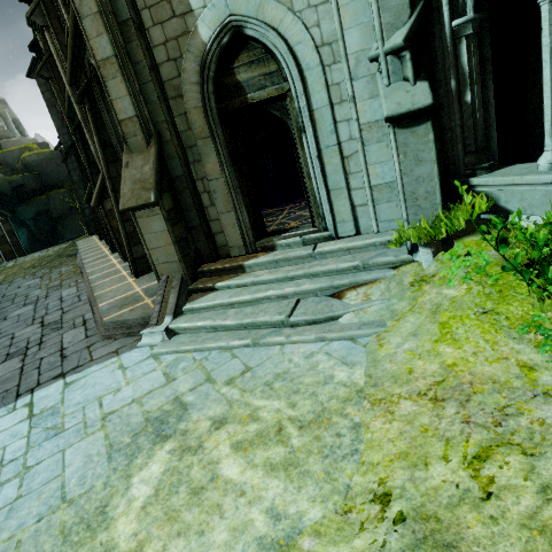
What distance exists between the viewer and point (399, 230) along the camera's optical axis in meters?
5.87

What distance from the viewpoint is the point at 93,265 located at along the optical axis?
12.8m

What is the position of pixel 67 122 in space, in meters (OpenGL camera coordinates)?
(-8.55, 6.32, -14.71)

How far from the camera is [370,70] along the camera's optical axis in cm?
562

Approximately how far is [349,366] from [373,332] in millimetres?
690

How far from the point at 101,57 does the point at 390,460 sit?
7310 mm

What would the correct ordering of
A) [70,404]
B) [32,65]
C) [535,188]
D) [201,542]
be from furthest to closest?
[32,65]
[70,404]
[535,188]
[201,542]

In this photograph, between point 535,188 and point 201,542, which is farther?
point 535,188

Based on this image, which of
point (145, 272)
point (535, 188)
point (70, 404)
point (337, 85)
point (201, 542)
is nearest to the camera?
point (201, 542)

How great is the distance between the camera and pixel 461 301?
4.46 m

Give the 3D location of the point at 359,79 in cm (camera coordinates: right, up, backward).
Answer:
(133, 311, -570)

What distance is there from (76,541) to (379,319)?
4.07m

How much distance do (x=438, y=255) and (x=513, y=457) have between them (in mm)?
3470

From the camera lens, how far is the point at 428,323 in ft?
14.8

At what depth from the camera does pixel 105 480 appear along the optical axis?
3842 millimetres

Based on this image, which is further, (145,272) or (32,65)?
(32,65)

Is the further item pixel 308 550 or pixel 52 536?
pixel 52 536

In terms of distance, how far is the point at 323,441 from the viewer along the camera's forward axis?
3.58 metres

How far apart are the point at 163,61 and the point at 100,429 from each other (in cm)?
595

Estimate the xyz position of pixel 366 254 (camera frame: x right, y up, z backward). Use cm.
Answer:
(155, 38, -627)

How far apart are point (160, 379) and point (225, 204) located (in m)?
3.45

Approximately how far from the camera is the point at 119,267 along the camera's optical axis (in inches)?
448

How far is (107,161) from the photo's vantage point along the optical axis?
8.81 metres
